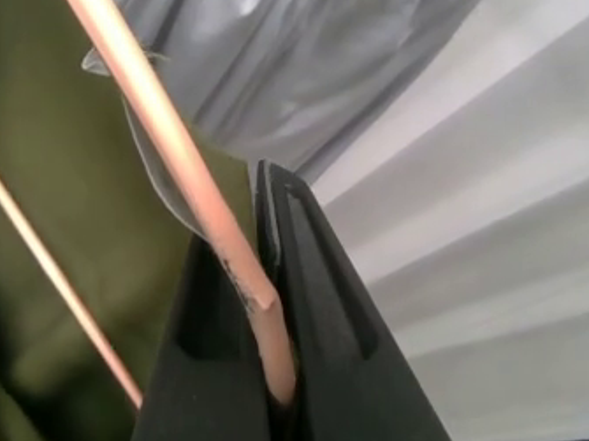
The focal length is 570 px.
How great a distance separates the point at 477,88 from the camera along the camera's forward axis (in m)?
1.01

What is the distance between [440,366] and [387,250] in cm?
24.8

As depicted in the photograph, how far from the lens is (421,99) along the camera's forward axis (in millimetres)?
1089

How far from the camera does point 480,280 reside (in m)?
1.09

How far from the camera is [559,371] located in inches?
41.71

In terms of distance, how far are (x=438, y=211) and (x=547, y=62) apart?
0.31 m

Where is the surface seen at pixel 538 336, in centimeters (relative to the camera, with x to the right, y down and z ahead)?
(41.2, 19.8, 105.3)

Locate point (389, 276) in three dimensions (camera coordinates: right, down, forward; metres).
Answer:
(0.187, 0.113, 1.208)

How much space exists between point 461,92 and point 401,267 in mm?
358

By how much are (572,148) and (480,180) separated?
0.15 metres

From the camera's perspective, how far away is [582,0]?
2.848 feet

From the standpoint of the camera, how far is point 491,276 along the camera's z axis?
1.07 metres

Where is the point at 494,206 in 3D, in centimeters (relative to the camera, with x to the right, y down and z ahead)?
(33.3, -2.5, 102.2)

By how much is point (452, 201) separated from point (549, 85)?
0.836 ft

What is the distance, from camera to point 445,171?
3.545 feet

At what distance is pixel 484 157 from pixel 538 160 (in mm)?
89

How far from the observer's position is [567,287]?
993 mm

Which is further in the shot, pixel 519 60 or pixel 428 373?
pixel 428 373

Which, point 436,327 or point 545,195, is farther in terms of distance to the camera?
point 436,327

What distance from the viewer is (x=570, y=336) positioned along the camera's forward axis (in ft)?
3.35
